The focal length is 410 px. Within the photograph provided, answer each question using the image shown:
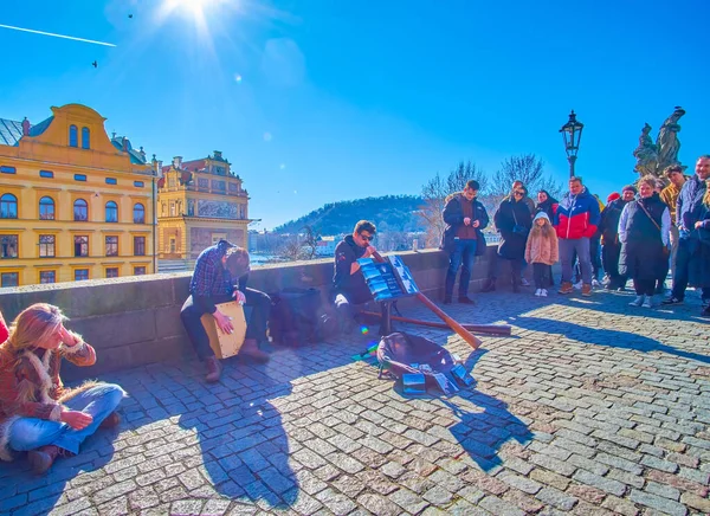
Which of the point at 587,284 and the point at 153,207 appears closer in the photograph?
the point at 587,284

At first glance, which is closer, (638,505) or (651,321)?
(638,505)

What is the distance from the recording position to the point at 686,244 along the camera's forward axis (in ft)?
22.9

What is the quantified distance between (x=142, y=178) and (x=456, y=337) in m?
49.6

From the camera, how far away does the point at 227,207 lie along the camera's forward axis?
67.6 metres

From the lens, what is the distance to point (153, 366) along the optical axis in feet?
14.9

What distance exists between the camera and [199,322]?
14.3 feet

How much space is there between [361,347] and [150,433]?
2733mm

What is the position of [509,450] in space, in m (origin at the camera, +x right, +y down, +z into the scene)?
(1.02, 1.27, 2.70)

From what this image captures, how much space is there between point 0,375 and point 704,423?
492 centimetres

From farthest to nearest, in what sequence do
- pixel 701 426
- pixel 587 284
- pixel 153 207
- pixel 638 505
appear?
1. pixel 153 207
2. pixel 587 284
3. pixel 701 426
4. pixel 638 505

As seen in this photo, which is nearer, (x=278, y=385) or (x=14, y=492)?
(x=14, y=492)

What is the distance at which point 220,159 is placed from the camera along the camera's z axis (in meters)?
67.3

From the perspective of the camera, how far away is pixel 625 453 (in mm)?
2643

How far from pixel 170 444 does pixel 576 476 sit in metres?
2.62

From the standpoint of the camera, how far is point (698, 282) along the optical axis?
6.77 meters

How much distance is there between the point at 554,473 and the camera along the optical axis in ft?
7.98

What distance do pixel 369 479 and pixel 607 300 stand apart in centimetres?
750

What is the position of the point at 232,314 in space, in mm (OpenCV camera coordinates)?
(-1362, 625, 4551)

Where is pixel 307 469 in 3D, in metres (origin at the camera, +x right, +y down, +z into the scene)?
(-0.30, 1.31, 2.54)

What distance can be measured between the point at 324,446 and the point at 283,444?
292 mm

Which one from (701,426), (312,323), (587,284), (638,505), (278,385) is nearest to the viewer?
(638,505)

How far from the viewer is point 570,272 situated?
29.0 ft
